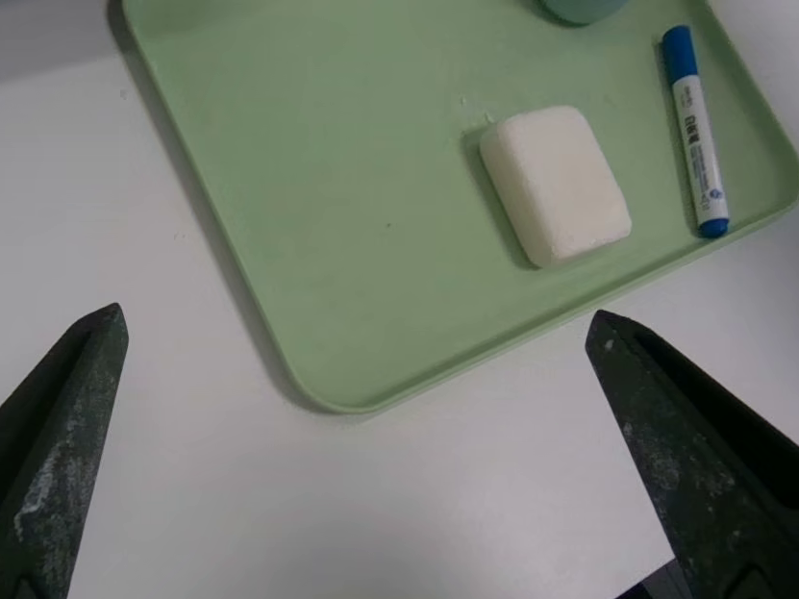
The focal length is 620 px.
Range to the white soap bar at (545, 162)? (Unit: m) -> 0.335 m
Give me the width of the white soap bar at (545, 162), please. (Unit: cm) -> 6.3 cm
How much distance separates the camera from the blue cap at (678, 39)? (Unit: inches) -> 15.8 in
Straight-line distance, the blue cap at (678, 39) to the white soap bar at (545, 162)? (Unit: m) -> 0.165 m
